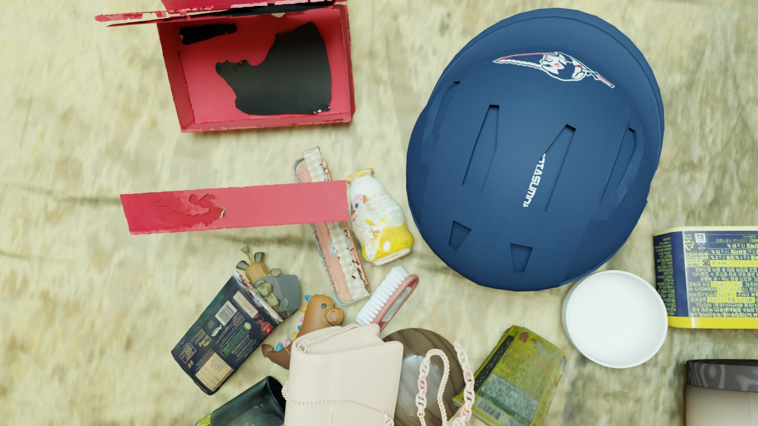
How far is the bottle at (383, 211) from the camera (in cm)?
62.3
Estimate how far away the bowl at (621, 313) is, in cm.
59.9
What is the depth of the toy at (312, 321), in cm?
63.3
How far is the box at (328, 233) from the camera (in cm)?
62.7
